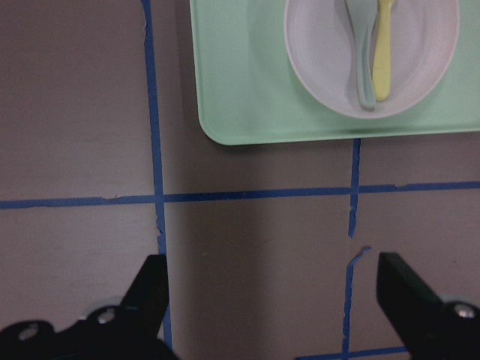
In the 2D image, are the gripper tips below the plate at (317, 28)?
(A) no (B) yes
B
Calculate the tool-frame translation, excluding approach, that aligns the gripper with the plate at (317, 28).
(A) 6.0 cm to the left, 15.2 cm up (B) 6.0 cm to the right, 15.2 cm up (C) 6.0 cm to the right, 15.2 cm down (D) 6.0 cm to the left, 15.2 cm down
B
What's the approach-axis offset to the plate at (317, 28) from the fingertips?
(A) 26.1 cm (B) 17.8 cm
A
